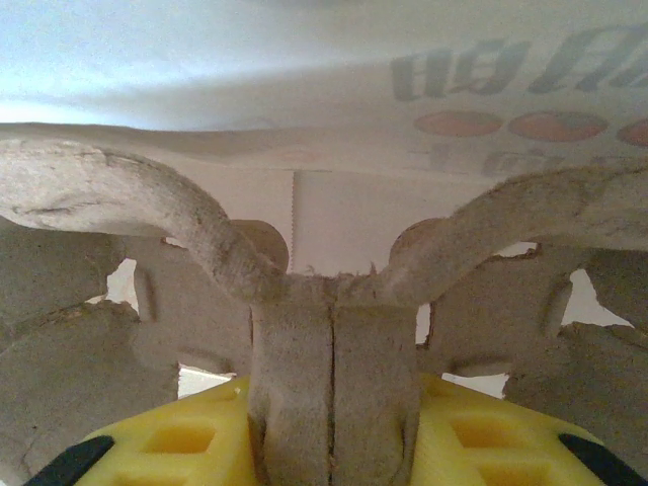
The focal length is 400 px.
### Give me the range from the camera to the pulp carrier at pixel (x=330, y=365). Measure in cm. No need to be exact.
7 cm.

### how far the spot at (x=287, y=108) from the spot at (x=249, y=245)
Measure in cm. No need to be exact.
They're about 6 cm apart.

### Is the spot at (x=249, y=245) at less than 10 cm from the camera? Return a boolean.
true

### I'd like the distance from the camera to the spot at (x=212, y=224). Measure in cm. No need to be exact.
Maybe 7 cm.

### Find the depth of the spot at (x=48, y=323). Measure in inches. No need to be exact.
Close to 4 in.

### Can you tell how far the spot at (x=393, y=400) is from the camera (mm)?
That's 68 mm.

